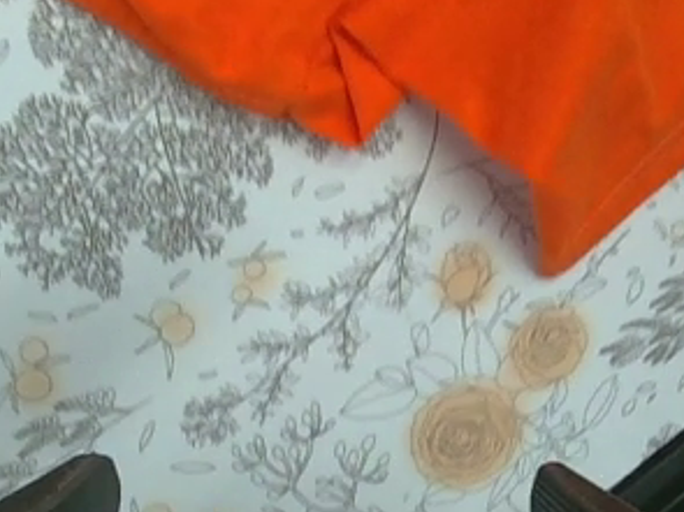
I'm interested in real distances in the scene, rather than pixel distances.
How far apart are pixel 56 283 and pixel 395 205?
10.5cm

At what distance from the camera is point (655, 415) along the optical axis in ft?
1.043

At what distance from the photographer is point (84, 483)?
0.131 metres

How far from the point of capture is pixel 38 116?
0.855ft

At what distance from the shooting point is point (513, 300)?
0.299 meters

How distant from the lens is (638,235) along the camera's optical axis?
302 millimetres

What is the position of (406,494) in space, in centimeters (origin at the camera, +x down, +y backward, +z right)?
(8.3, -30.8, 2.2)

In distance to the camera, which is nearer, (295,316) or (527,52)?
(527,52)

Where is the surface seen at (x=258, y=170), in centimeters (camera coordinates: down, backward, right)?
(-2.5, -27.5, -2.5)

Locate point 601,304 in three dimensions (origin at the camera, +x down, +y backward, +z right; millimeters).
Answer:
(17, -305, 86)

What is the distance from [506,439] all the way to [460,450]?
17mm

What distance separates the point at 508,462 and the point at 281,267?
107mm

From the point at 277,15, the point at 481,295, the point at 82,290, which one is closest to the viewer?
the point at 277,15

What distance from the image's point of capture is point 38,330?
10.76 inches

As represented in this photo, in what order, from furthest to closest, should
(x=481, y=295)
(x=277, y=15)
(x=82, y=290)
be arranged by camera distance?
(x=481, y=295) → (x=82, y=290) → (x=277, y=15)

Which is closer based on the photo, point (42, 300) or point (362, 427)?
point (42, 300)

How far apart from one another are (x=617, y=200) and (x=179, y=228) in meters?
0.134

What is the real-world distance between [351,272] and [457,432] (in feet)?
0.224

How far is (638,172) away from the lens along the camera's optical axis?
28.5 cm

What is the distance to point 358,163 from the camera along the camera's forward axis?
0.280 m

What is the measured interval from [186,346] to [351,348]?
52 mm

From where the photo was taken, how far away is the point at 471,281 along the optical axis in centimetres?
29.5
